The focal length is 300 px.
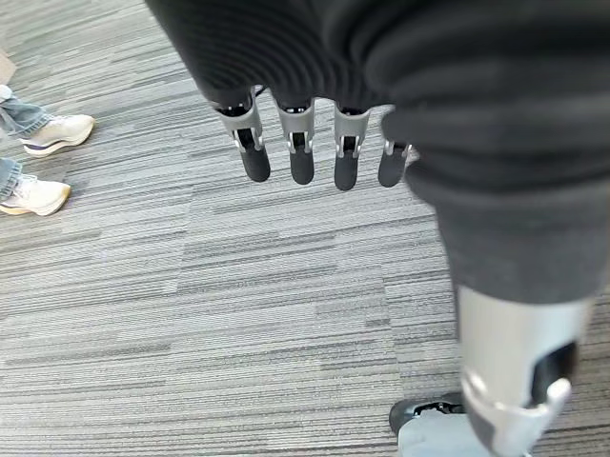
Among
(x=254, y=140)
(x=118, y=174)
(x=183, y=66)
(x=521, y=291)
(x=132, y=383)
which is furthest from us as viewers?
(x=183, y=66)

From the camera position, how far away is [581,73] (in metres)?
0.043

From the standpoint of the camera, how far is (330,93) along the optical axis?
81mm

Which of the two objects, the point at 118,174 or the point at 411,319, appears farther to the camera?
the point at 118,174

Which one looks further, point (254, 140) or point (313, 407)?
point (313, 407)

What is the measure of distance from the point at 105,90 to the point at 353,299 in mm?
1053

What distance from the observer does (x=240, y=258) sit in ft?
1.989

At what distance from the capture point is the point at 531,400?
7.1 cm

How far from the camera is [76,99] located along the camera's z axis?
0.976 metres

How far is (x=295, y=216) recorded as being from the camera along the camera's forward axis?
62.8 cm

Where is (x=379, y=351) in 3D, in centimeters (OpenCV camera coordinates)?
(10.8, 16.8, 47.3)

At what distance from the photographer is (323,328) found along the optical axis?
0.506m

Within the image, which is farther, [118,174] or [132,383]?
[118,174]

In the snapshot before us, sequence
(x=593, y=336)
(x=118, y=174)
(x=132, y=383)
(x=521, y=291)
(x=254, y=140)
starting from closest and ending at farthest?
1. (x=521, y=291)
2. (x=254, y=140)
3. (x=593, y=336)
4. (x=132, y=383)
5. (x=118, y=174)

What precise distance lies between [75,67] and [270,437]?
1356 mm

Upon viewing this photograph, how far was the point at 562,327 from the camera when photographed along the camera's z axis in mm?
61

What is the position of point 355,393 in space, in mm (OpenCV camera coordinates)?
(66, 226, 455)

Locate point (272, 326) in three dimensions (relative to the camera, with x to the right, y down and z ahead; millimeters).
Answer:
(-70, 142, 527)

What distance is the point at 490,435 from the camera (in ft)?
0.270

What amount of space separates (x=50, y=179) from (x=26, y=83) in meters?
0.554

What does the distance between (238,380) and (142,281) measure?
0.307 m

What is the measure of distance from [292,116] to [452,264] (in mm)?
110

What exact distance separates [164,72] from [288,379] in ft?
3.285
